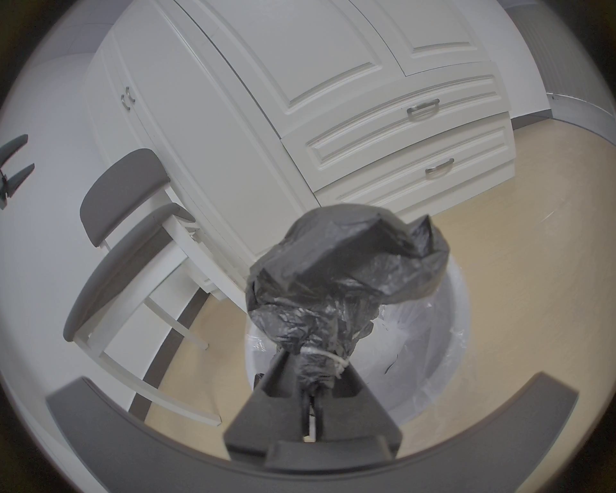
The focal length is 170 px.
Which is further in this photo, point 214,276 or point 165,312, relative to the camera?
point 165,312

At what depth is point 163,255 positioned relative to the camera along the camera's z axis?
0.218 meters

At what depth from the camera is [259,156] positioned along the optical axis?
0.447 metres

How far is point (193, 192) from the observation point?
52.1 cm

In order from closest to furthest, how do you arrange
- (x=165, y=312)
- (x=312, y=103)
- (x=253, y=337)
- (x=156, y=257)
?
(x=253, y=337) < (x=156, y=257) < (x=312, y=103) < (x=165, y=312)

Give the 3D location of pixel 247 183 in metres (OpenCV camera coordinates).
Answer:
(-0.196, -0.204, 0.496)

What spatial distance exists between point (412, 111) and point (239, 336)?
90.9cm

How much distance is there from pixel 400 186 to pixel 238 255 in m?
0.655

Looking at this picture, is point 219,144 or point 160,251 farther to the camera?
point 219,144

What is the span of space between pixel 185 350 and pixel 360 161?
1109 millimetres

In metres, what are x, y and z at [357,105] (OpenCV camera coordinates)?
(0.127, -0.364, 0.339)

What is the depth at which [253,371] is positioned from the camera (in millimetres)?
134

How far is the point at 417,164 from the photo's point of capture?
41.2cm

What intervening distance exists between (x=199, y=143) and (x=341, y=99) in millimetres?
453

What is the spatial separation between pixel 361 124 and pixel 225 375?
850 mm

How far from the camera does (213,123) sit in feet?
1.282

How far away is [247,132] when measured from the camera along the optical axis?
408 mm

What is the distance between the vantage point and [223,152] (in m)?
0.443

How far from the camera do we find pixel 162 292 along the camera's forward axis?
2.530 ft

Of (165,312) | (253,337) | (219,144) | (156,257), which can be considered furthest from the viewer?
(165,312)

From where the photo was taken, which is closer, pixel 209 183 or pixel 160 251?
pixel 160 251

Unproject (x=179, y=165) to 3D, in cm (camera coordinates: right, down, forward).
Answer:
(-46.1, -29.0, 46.6)

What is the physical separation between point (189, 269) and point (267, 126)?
2.529 ft
